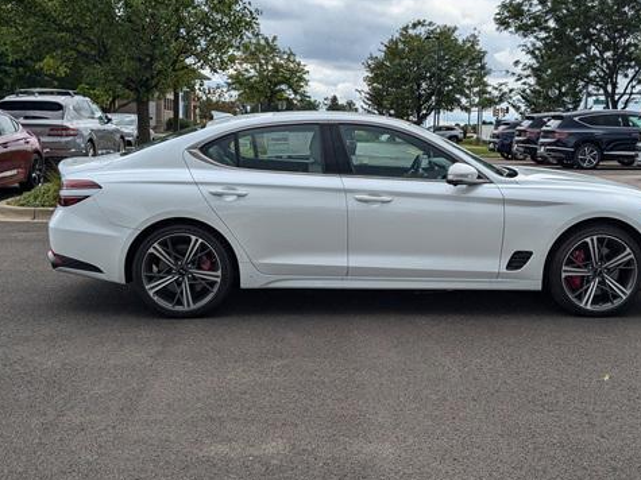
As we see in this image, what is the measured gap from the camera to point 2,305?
615cm

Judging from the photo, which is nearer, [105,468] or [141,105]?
[105,468]

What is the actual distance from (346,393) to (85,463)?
1.44 meters

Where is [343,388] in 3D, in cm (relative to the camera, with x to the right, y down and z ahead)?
(13, 85, 425)

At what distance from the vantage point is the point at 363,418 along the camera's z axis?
151 inches

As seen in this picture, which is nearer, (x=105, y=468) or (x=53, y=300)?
(x=105, y=468)

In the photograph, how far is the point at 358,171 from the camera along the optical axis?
5.67 m

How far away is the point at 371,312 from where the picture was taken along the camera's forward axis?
19.4 feet

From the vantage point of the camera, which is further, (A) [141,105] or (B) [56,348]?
(A) [141,105]

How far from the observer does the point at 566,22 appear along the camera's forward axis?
3681cm

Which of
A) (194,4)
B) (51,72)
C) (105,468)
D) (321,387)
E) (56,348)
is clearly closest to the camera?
(105,468)

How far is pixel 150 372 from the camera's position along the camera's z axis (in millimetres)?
4551

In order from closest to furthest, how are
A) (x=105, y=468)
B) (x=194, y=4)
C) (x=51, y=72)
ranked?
(x=105, y=468)
(x=194, y=4)
(x=51, y=72)

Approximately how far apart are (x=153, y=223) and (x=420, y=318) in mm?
2138

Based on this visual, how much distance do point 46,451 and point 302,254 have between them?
101 inches

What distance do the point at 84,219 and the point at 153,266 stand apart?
2.03ft

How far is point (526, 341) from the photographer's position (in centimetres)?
513

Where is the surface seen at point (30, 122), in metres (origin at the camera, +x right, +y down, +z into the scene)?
(-5.90, -2.41, 15.49)

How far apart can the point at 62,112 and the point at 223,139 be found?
11.3 m

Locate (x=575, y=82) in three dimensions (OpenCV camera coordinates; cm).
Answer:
(1318, -813, 3791)

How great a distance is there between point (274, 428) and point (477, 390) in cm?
122

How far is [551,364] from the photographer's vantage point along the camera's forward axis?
184 inches
